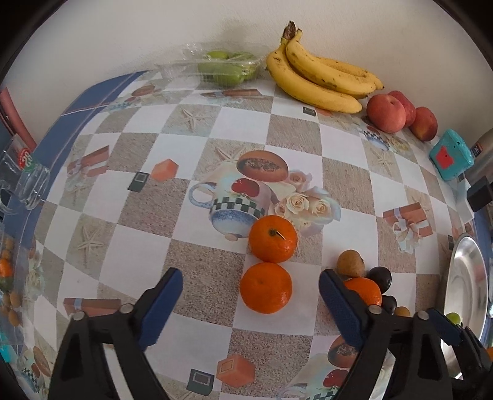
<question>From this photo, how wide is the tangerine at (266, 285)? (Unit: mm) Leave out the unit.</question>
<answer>36</answer>
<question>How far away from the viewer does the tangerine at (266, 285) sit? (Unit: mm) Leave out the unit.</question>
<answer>118</answer>
